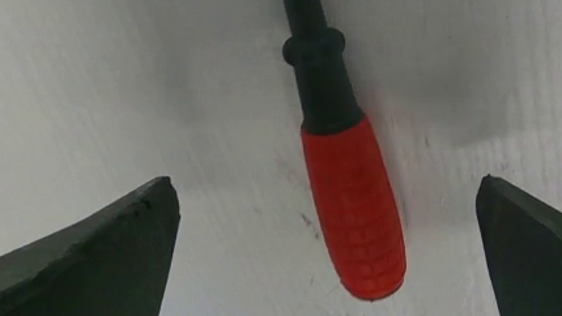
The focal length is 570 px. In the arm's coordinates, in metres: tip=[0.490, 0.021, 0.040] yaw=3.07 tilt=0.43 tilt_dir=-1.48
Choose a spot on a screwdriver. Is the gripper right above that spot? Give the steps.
Screwdriver: at (350, 184)
Spot straight below the gripper: (329, 178)
Offset right in the image ≈ 0.006 m
Offset up in the image ≈ -0.001 m
Image right, in the arm's axes = (cos(yaw), sin(yaw)) = (cos(3.07), sin(3.07)) = (-0.997, 0.072)
Image up, in the arm's axes = (-sin(yaw), cos(yaw)) = (-0.072, -0.997)
Move = offset right × image right + offset up × image up = 0.006 × (-0.997, 0.072) + (-0.001) × (-0.072, -0.997) = (-0.006, 0.001) m
New position = tip + move = (0.490, 0.021) + (-0.006, 0.001) = (0.484, 0.022) m
Length of the move = √((-0.006)² + 0.001²) = 0.006 m
Lined up (within 0.02 m)? 0.006 < 0.02, so yes
